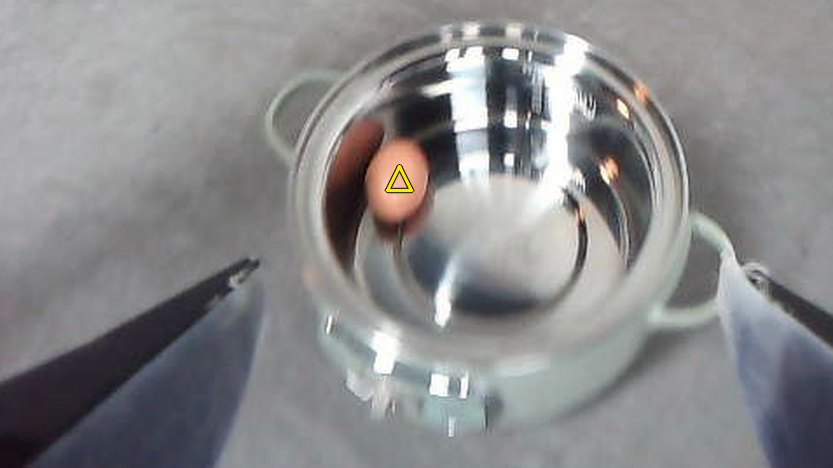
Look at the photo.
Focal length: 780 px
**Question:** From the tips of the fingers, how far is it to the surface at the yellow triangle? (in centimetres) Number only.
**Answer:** 38.7

